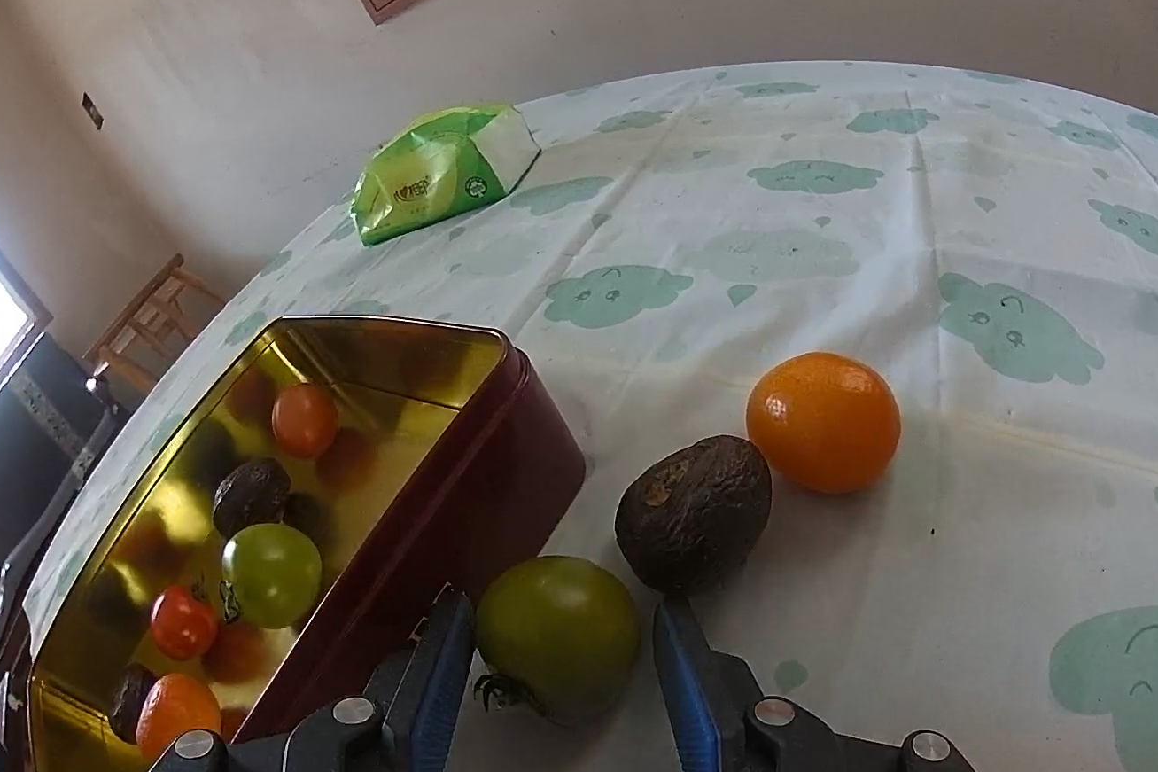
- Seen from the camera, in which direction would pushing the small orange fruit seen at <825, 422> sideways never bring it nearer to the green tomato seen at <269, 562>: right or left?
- right
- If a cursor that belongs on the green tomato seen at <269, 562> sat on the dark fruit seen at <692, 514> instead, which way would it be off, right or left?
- right
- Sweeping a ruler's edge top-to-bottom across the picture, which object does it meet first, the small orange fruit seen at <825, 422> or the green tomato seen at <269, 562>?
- the small orange fruit
